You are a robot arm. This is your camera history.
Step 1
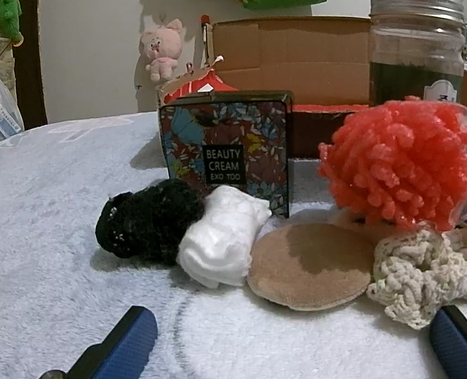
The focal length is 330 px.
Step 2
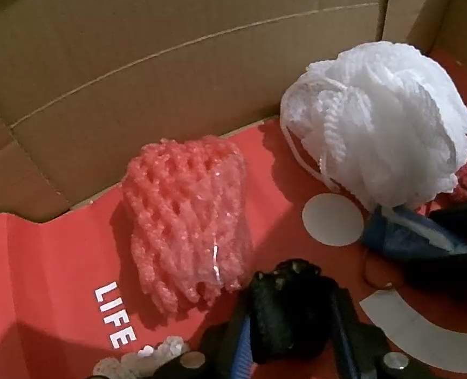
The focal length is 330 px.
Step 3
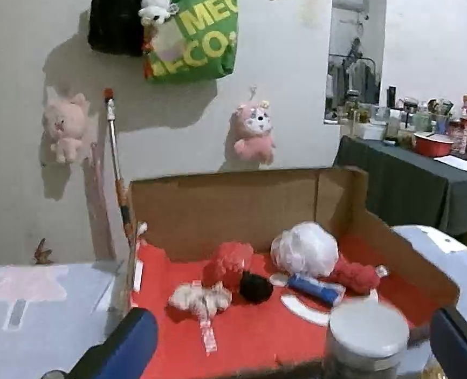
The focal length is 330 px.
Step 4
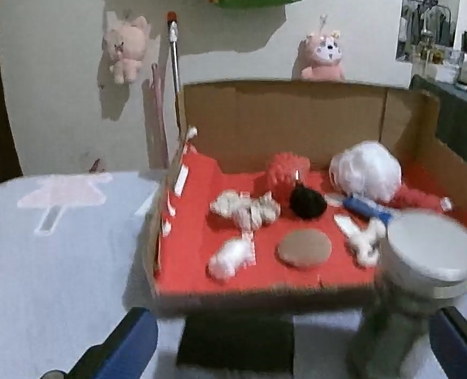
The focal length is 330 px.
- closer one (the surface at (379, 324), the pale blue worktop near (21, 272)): surface at (379, 324)
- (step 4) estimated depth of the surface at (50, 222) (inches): 15
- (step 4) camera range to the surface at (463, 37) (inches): 43
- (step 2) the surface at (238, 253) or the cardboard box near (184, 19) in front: surface at (238, 253)
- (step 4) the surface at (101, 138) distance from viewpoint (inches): 54
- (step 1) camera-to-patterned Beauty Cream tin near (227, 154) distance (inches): 7
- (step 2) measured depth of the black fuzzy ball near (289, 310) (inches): 4
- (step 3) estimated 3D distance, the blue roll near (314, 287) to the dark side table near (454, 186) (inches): 28
